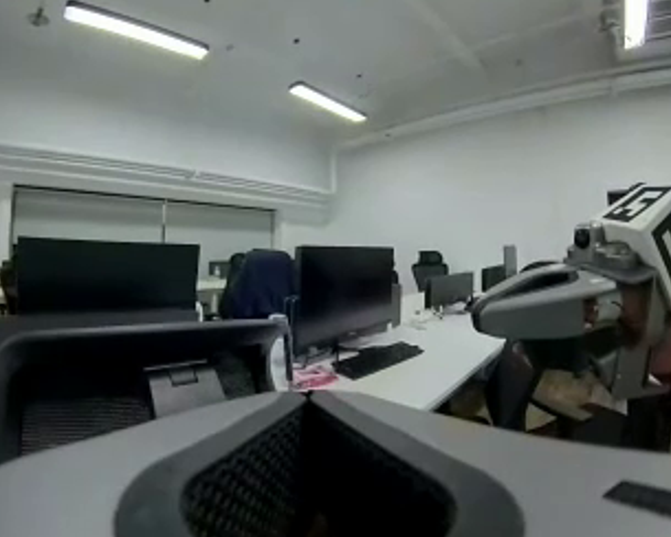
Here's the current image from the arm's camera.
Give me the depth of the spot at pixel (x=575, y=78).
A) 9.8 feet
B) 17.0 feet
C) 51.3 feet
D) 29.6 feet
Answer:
A) 9.8 feet
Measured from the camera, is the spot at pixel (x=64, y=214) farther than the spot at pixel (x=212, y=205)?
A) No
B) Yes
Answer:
A) No
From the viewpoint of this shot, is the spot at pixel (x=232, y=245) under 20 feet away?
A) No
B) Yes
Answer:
B) Yes
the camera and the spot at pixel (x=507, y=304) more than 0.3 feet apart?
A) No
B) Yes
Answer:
B) Yes
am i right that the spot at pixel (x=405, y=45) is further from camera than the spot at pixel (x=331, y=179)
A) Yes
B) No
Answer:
B) No
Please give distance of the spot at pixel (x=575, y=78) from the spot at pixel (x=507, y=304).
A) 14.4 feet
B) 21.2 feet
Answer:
A) 14.4 feet
